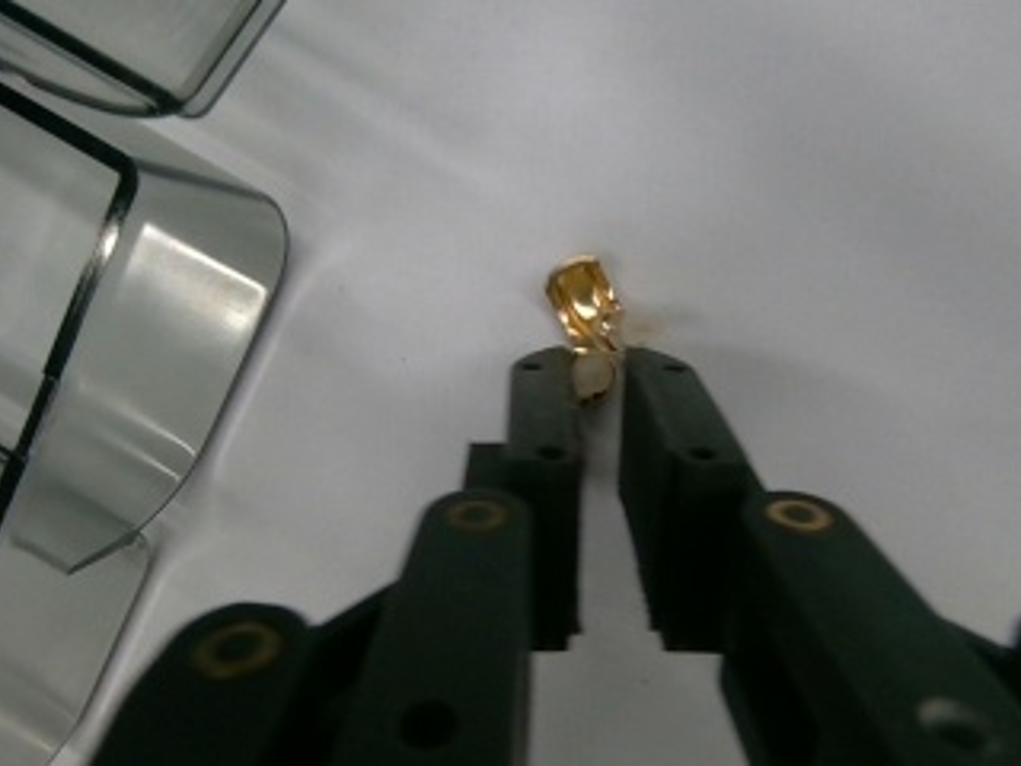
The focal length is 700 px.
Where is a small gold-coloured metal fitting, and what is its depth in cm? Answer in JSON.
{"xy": [579, 288], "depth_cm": 10.8}
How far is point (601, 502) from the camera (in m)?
0.114
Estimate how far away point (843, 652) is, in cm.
5.1
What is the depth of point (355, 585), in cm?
12.2
